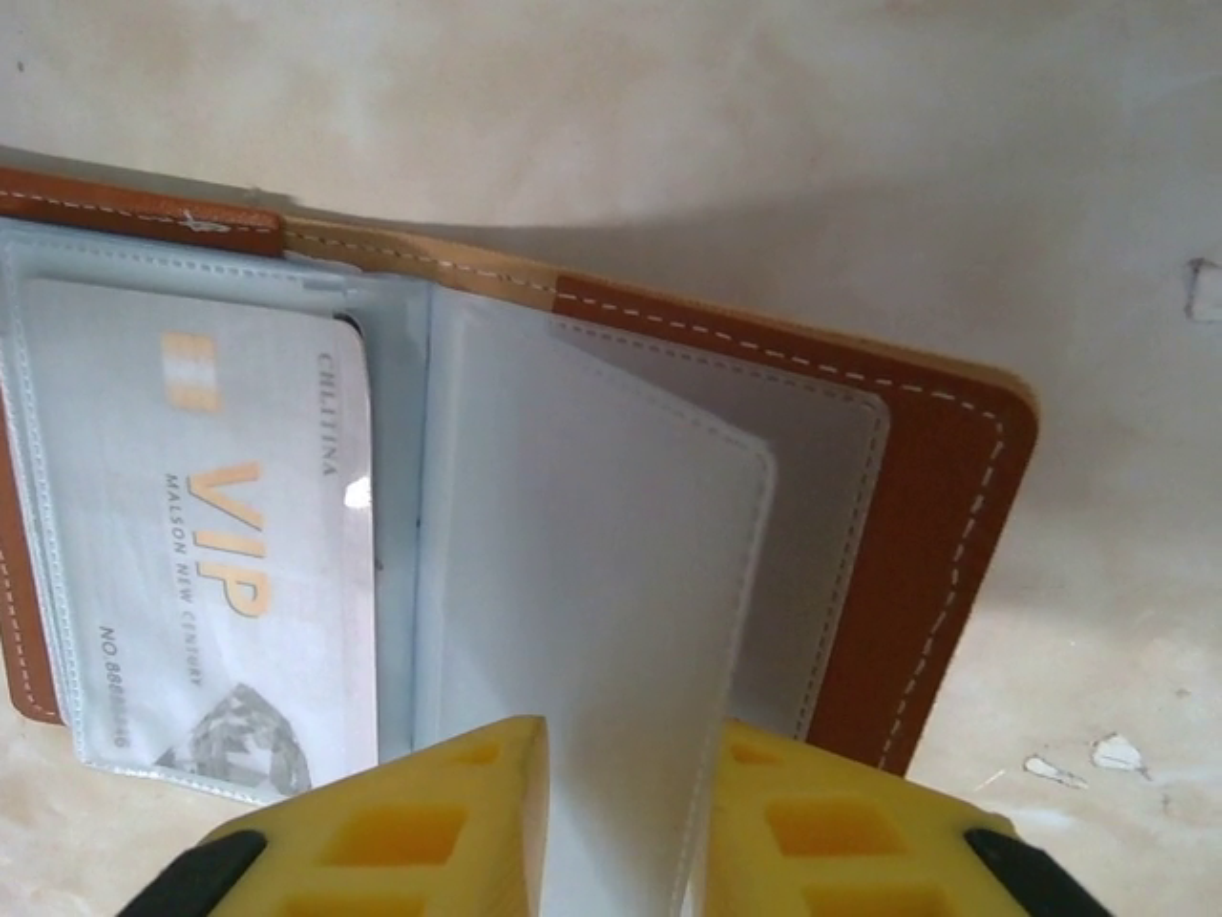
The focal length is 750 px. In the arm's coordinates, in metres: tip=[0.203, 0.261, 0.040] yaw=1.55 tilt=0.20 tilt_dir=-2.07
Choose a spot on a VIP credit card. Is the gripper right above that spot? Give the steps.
VIP credit card: pixel (205, 425)
Going straight down, the gripper lands at: (616, 750)
Gap right in the image ≈ -0.065 m
Gap up in the image ≈ 0.034 m
Image right, in the arm's axes = (cos(yaw), sin(yaw)) = (cos(1.55), sin(1.55)) = (0.021, 1.000)
Image up, in the arm's axes = (-sin(yaw), cos(yaw)) = (-1.000, 0.021)
Move = gap right * image right + gap up * image up = -0.065 * (0.021, 1.000) + 0.034 * (-1.000, 0.021) = (-0.035, -0.064) m
Target = tip + move = (0.203, 0.261) + (-0.035, -0.064) = (0.168, 0.197) m
Distance to move = sqrt((-0.035)^2 + (-0.064)^2) = 0.073 m
Lined up (within 0.02 m)? 0.073 >= 0.02, so no
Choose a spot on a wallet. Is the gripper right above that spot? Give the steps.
Wallet: pixel (569, 444)
Going straight down, the gripper lands at: (616, 750)
Gap right in the image ≈ -0.008 m
Gap up in the image ≈ 0.036 m
Image right, in the arm's axes = (cos(yaw), sin(yaw)) = (cos(1.55), sin(1.55)) = (0.021, 1.000)
Image up, in the arm's axes = (-sin(yaw), cos(yaw)) = (-1.000, 0.021)
Move = gap right * image right + gap up * image up = -0.008 * (0.021, 1.000) + 0.036 * (-1.000, 0.021) = (-0.036, -0.007) m
Target = tip + move = (0.203, 0.261) + (-0.036, -0.007) = (0.167, 0.254) m
Distance to move = sqrt((-0.036)^2 + (-0.007)^2) = 0.037 m
Lined up (within 0.02 m)? 0.037 >= 0.02, so no
